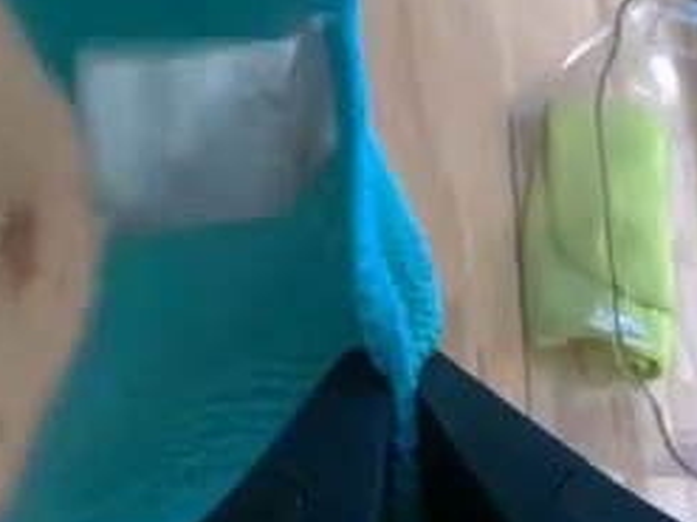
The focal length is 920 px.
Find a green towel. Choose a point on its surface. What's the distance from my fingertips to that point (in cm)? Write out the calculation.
Where the fingertips would meet: at (389, 388), depth ~ 10.9 cm
Green towel: at (599, 303), depth ~ 52.9 cm
Forward = object depth - fingertip depth = 52.9 - 10.9 = 42.0 cm
Right of the fingertips ~ 16.2 cm
Down from the fingertips ~ 2.3 cm
Distance = sqrt(forward**2 + right**2 + down**2) = sqrt(42.0**2 + 16.2**2 + 2.3**2) = 45.1 cm
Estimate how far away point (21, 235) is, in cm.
42.2
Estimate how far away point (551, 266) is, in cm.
54.8
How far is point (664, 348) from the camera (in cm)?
51.9
